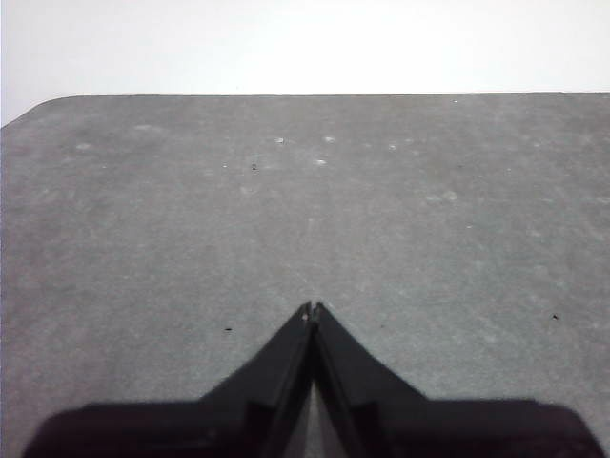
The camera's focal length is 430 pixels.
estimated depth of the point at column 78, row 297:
30.9 cm
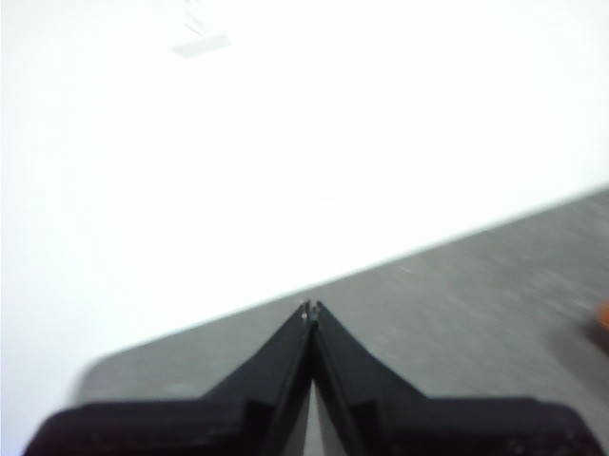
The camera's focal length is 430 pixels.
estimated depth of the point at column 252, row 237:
80.4 cm
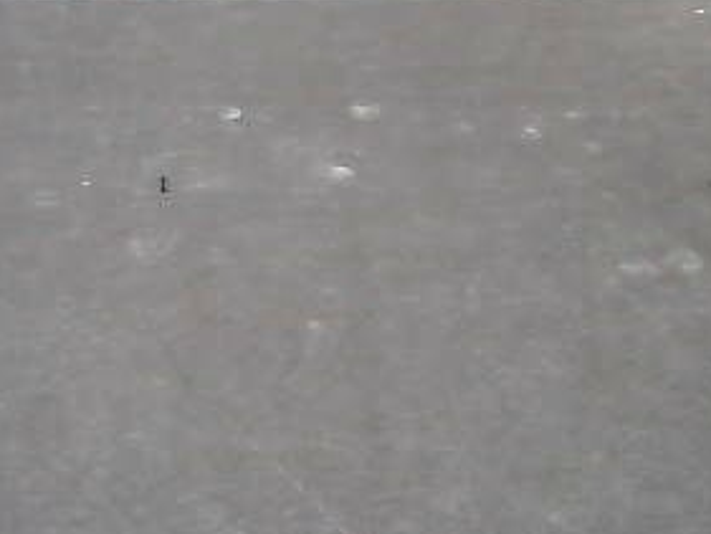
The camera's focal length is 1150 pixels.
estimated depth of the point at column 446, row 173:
51.2 cm
